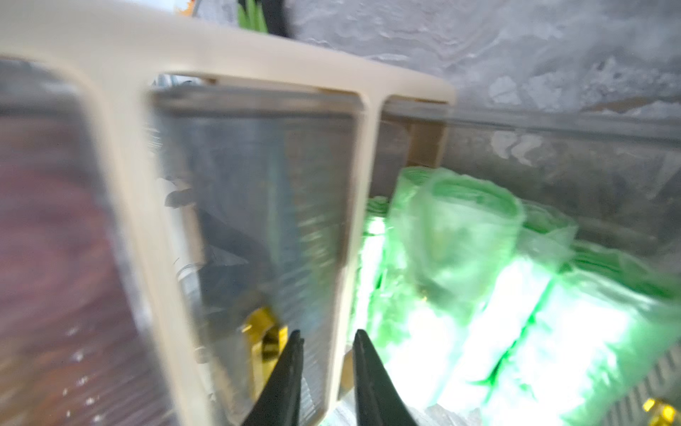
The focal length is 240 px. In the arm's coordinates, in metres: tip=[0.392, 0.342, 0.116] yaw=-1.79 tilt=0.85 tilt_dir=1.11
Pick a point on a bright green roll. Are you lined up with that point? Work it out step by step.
Bright green roll: at (604, 324)
Where the gripper would land if lowered straight down: (406, 288)
Offset right in the picture ≈ 0.070 m
Offset up in the picture ≈ 0.017 m (measured parallel to the ground, though from here the point appears below the landing spot)
Picture right, in the arm's axes = (cos(yaw), sin(yaw)) = (cos(-1.79), sin(-1.79)) = (-0.217, -0.976)
Picture up, in the arm's axes = (-sin(yaw), cos(yaw)) = (0.976, -0.217)
Move = offset right · picture right + offset up · picture up = 0.070 · (-0.217, -0.976) + 0.017 · (0.976, -0.217) = (0.001, -0.072) m
New position = tip + move = (0.392, 0.342) + (0.001, -0.072) = (0.393, 0.270) m
Length of the move = √(0.001² + (-0.072)²) = 0.072 m
Lined up (within 0.02 m)? 0.072 ≥ 0.02, so no
